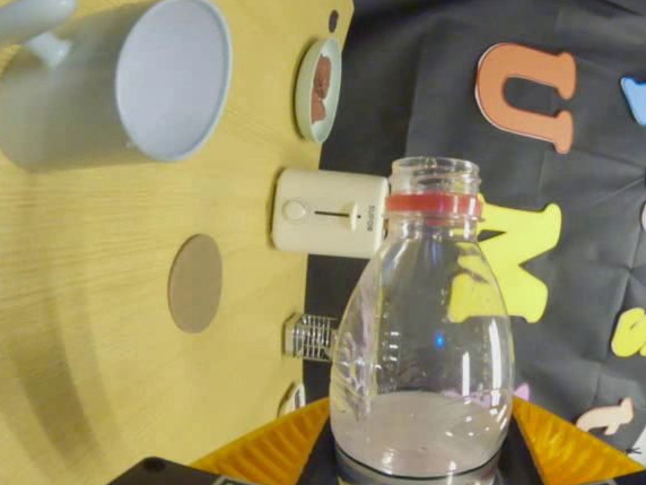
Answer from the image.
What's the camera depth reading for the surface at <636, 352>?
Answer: 866 millimetres
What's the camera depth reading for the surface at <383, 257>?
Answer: 109 millimetres
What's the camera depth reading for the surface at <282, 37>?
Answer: 419 millimetres
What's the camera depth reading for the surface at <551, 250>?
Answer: 830 millimetres
